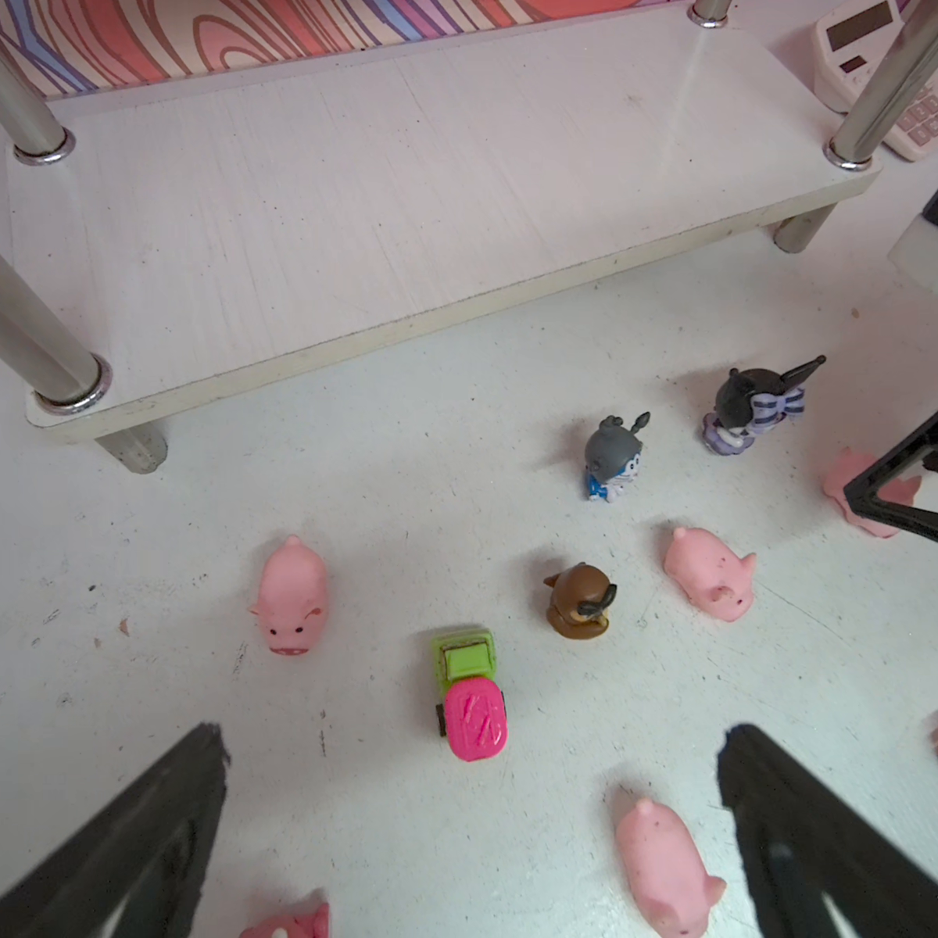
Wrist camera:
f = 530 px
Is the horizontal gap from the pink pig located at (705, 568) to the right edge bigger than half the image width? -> no
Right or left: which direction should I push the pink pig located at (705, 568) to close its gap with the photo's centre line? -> left
